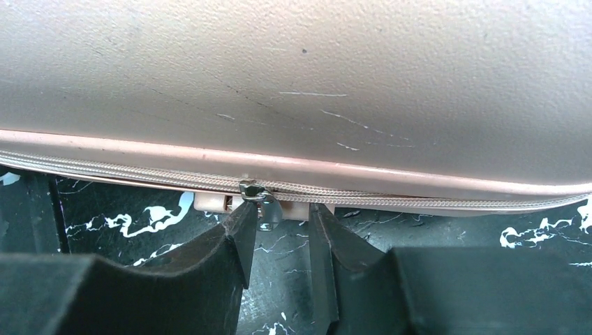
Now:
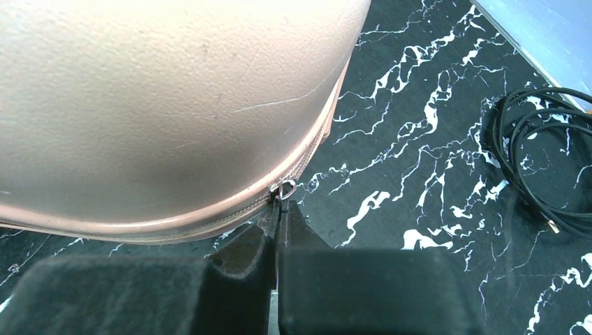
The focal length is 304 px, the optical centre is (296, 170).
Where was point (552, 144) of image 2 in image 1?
out of view
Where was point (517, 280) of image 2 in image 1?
out of view
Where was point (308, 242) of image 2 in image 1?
on the gripper
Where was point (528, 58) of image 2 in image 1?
out of view
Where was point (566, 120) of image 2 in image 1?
out of view
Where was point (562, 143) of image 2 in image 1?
out of view
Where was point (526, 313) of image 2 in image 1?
out of view
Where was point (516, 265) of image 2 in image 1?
out of view
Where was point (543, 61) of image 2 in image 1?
out of view
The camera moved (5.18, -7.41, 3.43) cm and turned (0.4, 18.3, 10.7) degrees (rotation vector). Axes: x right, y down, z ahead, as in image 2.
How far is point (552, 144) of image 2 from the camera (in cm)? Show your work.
Match in image 1: out of view, so can't triangulate
Depth ≈ 34.1 cm
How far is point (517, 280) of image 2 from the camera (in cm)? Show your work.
Match in image 1: out of view, so can't triangulate
Depth ≈ 28.1 cm
